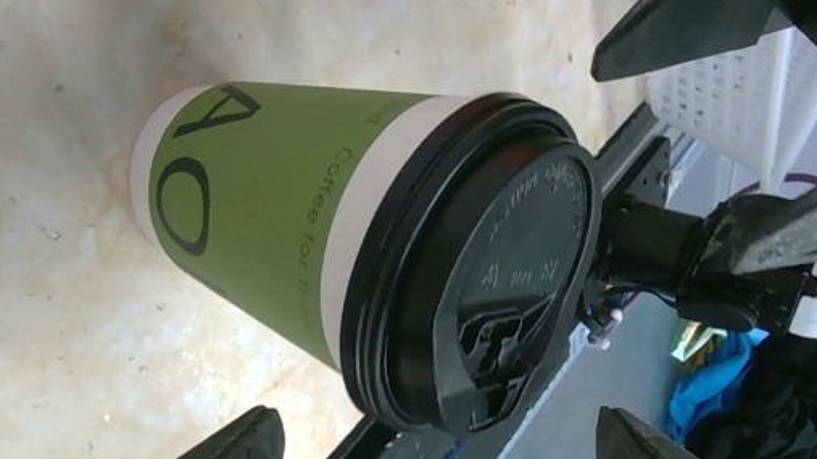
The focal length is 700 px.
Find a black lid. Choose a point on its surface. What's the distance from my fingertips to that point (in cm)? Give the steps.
Where the fingertips would meet: at (437, 419), depth ≈ 14.9 cm
Black lid: at (461, 305), depth ≈ 15.3 cm
Forward = object depth - fingertip depth = 15.3 - 14.9 = 0.4 cm
Right of the fingertips ≈ 0.5 cm
Down from the fingertips ≈ -2.5 cm
Total distance = sqrt(forward^2 + right^2 + down^2) = sqrt(0.4^2 + 0.5^2 + (-2.5)^2) = 2.6 cm
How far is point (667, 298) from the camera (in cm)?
50.7
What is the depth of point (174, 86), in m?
0.214
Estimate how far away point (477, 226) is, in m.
0.146
